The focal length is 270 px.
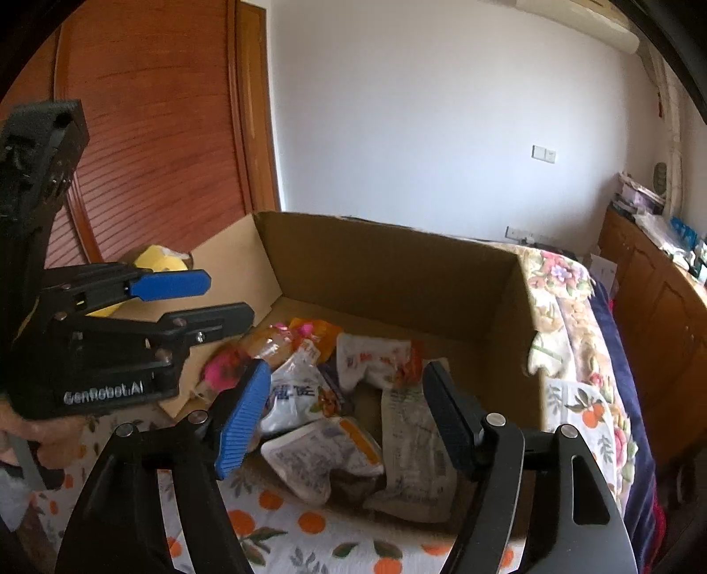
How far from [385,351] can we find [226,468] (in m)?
0.22

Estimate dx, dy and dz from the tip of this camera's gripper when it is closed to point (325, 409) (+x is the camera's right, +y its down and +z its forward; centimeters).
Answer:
(-1.9, 6.4, 8.9)

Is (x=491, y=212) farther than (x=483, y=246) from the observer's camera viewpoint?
Yes

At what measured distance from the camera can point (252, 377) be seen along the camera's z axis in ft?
0.32

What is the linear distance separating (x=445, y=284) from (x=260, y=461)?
0.790 ft

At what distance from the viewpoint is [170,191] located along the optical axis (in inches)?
27.72

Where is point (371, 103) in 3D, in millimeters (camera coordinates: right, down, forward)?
(170, -1244, 1476)

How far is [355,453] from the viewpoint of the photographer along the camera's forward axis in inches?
7.03

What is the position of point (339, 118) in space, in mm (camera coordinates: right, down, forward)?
(-48, -1205, 1618)

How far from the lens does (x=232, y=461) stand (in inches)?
2.57

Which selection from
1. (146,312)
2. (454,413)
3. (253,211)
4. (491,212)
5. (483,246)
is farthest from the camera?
(491,212)

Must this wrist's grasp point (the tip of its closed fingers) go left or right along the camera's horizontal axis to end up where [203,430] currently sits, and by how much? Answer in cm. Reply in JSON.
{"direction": "left", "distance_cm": 4.4}

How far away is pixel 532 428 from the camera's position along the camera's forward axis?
0.323 ft

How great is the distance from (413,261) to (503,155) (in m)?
1.67

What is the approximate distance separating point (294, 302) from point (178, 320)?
0.26 m

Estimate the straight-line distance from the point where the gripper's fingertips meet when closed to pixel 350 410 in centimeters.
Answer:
11.9

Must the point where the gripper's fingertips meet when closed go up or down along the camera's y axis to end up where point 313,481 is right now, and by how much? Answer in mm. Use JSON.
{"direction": "down", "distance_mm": 103}

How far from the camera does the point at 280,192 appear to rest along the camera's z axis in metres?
2.10

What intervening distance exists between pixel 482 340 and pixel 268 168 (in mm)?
2019

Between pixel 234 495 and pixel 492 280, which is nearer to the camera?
pixel 234 495

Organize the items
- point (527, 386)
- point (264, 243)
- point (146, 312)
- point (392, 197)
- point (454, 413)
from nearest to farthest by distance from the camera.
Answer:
point (454, 413) → point (527, 386) → point (146, 312) → point (264, 243) → point (392, 197)

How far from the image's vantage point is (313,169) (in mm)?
1922

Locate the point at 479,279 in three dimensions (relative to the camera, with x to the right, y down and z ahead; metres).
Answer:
(0.129, -0.012, 0.241)

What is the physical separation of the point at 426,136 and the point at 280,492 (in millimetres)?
1850

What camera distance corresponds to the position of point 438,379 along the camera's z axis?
96mm

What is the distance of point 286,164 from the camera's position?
196.9cm

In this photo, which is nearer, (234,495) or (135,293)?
(135,293)
